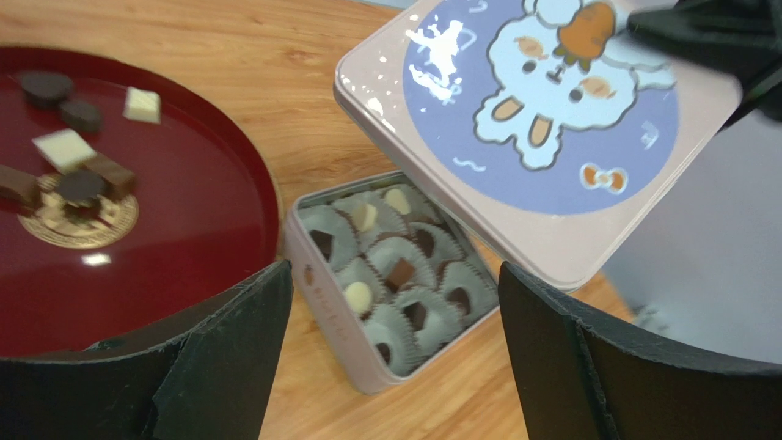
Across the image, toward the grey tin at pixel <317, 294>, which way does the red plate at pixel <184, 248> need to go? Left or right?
Right.
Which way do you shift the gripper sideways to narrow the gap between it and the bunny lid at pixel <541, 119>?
Right.
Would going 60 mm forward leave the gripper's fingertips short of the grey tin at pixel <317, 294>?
Yes.
